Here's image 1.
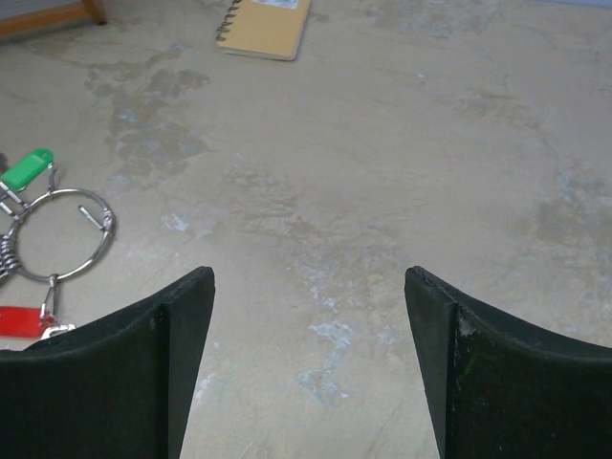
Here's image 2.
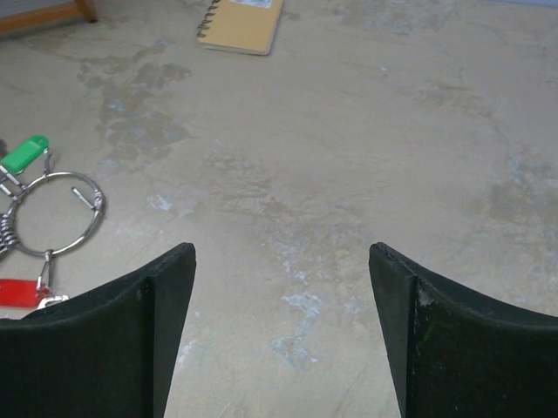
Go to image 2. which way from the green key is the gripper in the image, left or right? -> Right.
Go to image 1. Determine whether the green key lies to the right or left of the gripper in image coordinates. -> Left.
